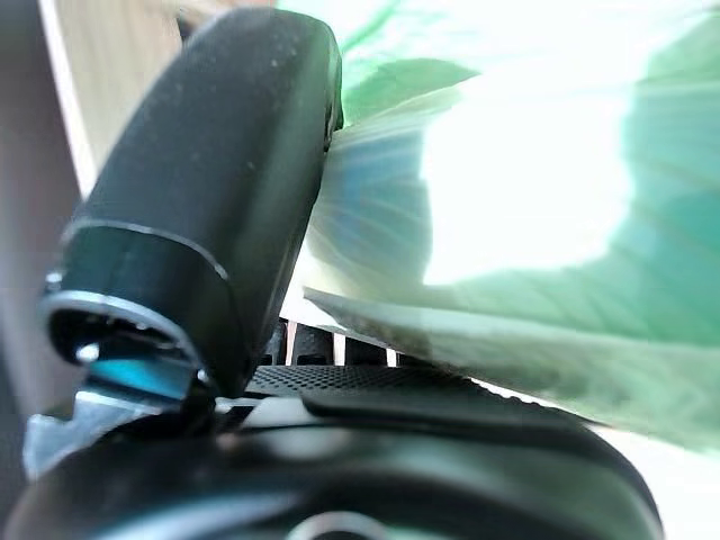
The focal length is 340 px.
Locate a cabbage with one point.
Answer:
(506, 214)

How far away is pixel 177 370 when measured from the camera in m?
0.05
